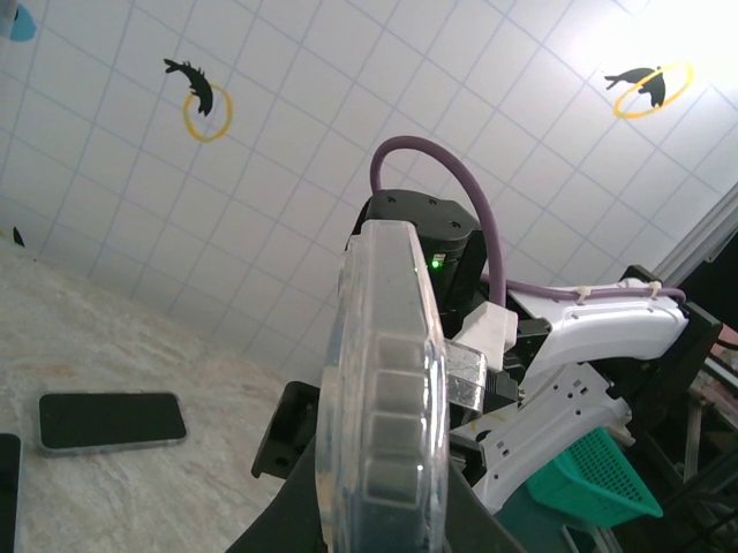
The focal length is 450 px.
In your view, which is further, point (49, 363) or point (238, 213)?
point (238, 213)

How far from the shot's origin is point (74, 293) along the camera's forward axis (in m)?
0.63

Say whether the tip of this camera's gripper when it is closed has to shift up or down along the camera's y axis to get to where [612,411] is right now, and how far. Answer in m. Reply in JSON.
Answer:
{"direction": "down", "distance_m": 0.098}

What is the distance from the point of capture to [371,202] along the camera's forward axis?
0.819ft

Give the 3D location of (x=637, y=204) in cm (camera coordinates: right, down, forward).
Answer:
(43.1, -11.9, 71.8)

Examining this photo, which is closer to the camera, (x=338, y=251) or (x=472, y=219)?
(x=472, y=219)

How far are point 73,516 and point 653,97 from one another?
2.854 ft

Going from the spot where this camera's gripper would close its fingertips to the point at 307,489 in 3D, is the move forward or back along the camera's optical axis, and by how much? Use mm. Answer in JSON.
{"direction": "back", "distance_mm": 33}

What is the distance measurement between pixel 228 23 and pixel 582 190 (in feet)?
1.87

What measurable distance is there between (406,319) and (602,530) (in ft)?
3.46

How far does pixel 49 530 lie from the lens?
38.5 centimetres

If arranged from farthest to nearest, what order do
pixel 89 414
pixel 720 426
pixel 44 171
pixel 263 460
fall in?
pixel 720 426 → pixel 44 171 → pixel 89 414 → pixel 263 460

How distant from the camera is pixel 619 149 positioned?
681 millimetres

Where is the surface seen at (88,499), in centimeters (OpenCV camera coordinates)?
(-26.4, 20.8, 42.1)

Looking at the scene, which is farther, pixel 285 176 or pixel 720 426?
pixel 720 426

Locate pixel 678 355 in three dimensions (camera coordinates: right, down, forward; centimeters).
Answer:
(28.0, 6.9, 40.3)

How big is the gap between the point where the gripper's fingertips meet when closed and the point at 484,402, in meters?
0.08

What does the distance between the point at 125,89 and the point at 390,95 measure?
1.212 feet

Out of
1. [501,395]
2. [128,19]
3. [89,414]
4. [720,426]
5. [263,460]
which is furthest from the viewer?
[720,426]

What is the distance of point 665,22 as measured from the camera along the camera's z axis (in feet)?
2.01

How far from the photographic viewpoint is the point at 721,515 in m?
2.67

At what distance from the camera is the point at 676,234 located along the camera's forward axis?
74.2 cm

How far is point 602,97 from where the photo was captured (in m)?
0.65

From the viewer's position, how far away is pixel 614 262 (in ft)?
2.49

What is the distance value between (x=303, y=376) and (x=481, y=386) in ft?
2.29

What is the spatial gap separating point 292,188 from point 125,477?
17.01 inches

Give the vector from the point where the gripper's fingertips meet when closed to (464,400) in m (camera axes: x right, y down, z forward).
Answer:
(0.032, 0.009, 0.058)
